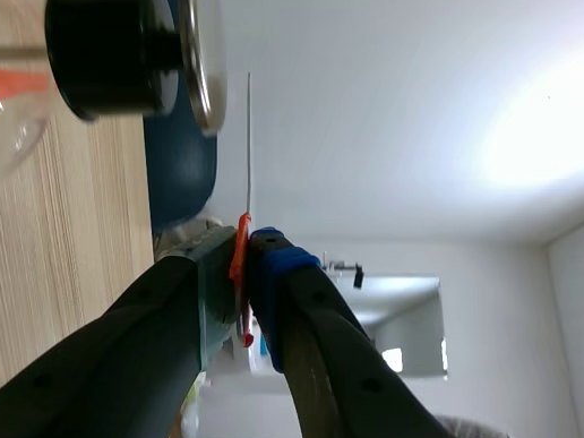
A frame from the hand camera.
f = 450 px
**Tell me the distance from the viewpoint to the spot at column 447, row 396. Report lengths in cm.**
It's about 239.9 centimetres away.

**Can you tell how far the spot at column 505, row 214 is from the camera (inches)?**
Looks like 88.5 inches.

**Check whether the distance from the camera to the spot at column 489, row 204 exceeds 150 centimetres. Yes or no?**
yes

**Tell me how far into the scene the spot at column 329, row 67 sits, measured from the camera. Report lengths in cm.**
It's 130.0 centimetres away.

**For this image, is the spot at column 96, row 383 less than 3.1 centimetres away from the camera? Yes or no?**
no

